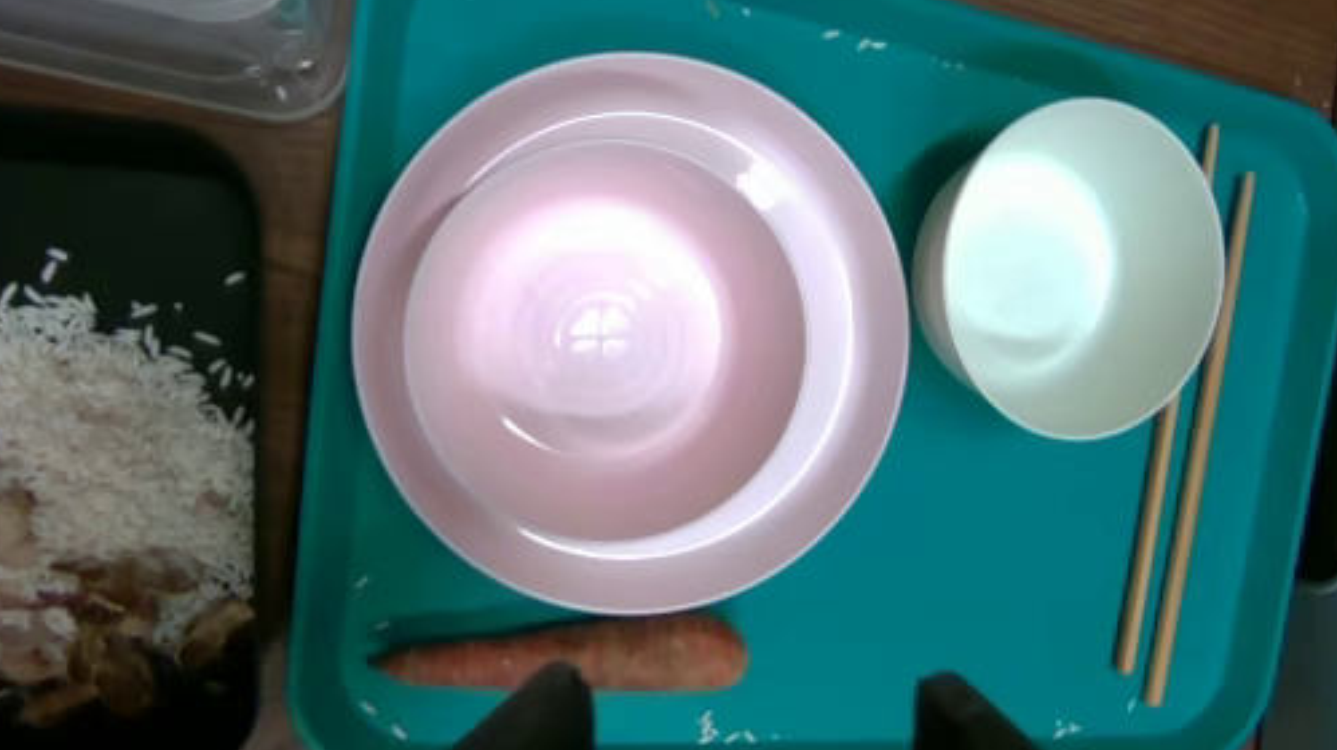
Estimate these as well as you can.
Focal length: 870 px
Compute the depth of the white bowl near (1070,231) in camera coordinates. Give it in cm. Number only. Answer: 35.2
teleop here, will the pink-white plate near (630,293) fit between the pads at 40 centimetres open? Answer: Yes.
Give the depth of the black tray near (22,180) relative to the camera. Give it in cm. Number only. Answer: 24.9
Work out how far the pink-white plate near (630,293) is from the white bowl near (1070,231). Give it in cm. Number only. Answer: 18.1
I need to know which of the teal tray near (963,574) and the pink-white plate near (630,293) is farther from the camera. Answer: teal tray
